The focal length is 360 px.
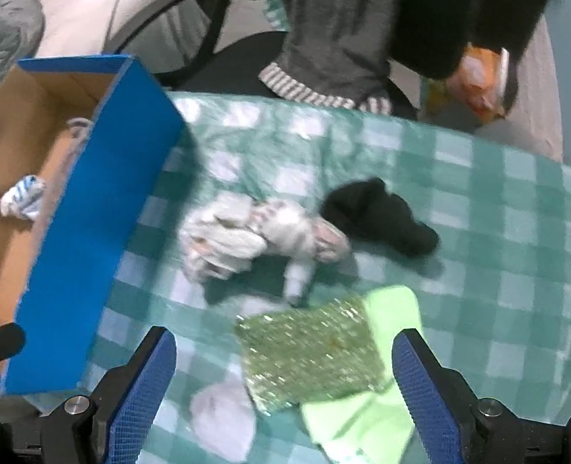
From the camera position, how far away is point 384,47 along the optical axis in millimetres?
496

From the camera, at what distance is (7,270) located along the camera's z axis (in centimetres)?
36.0

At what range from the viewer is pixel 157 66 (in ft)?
3.579

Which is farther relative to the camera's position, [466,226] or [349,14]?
[349,14]

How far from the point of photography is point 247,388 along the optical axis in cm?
27.7

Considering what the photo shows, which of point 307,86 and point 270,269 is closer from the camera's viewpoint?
point 270,269

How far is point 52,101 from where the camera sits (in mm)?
393

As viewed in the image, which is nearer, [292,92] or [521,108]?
[292,92]

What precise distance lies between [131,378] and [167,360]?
23 millimetres

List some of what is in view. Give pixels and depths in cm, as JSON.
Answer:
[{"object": "small pale wad", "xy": [222, 413], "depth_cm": 23.8}, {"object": "black sock", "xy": [380, 215], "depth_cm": 26.8}, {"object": "light green cloth", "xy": [362, 425], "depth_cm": 24.5}]

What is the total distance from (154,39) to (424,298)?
116.2 centimetres

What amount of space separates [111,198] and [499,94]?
0.800 meters

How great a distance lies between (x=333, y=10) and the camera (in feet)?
1.687

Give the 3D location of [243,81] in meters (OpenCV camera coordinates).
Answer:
(-0.080, -0.290, 0.651)

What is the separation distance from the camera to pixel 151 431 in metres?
0.278

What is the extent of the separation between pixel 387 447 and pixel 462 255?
0.557ft

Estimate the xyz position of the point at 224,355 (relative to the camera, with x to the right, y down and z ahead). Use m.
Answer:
(-0.052, 0.104, 0.290)

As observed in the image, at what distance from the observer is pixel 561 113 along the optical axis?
1.911ft
